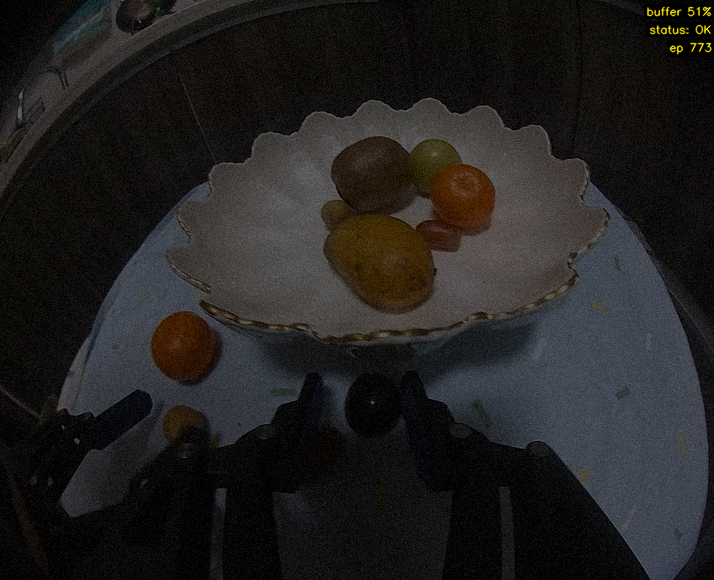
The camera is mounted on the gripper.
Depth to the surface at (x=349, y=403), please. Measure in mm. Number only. 116
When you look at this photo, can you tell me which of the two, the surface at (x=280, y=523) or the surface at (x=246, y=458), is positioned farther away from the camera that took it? surface at (x=280, y=523)
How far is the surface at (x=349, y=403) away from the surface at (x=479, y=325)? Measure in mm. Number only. 65
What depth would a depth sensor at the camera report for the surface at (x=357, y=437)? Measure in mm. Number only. 121
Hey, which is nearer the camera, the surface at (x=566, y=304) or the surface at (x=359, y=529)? surface at (x=359, y=529)
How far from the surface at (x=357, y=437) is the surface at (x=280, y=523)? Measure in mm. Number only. 60
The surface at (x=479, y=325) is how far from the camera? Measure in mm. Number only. 87
